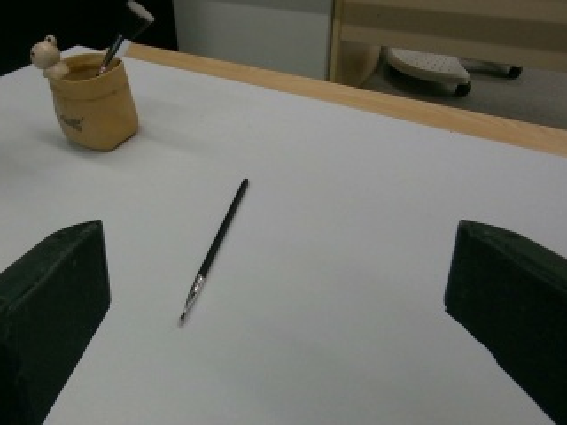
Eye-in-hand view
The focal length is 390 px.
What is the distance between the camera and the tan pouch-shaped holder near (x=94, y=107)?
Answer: 368 mm
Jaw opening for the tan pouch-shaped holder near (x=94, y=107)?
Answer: 76 mm
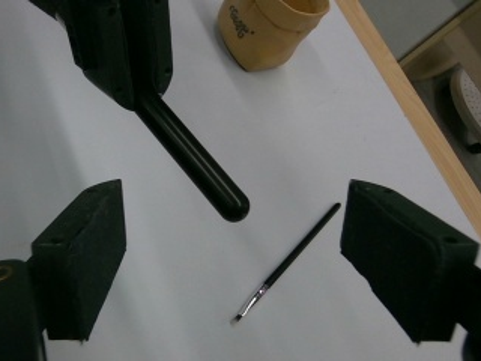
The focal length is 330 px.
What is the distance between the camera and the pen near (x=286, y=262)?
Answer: 256 mm
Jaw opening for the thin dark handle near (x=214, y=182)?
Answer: 11 mm
